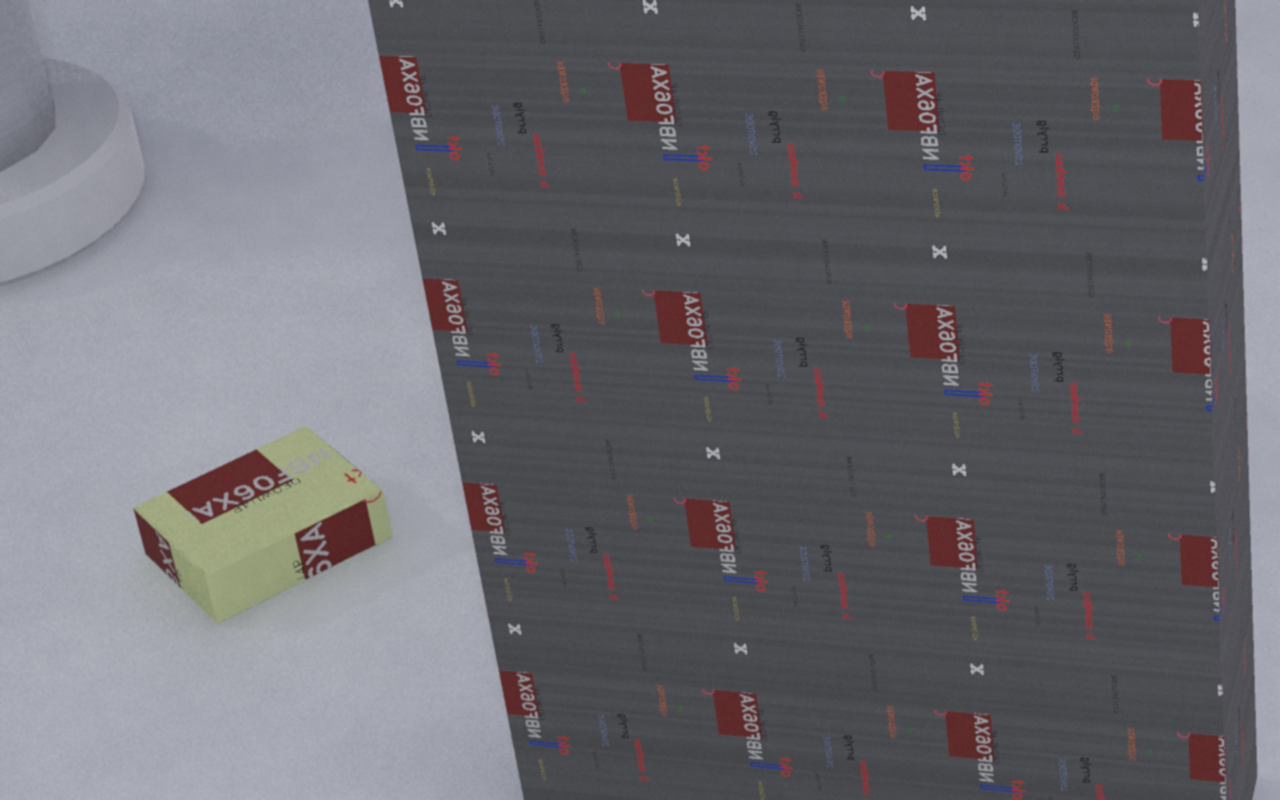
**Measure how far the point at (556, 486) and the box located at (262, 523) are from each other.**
roughly 22.5 centimetres

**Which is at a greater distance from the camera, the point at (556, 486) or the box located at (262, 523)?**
the box located at (262, 523)

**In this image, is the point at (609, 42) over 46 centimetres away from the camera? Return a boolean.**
true

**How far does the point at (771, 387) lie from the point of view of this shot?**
roughly 86.1 centimetres

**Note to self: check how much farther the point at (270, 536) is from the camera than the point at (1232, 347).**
roughly 23.9 centimetres

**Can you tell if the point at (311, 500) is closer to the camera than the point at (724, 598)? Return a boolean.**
false

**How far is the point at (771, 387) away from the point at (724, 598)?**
roughly 7.6 centimetres

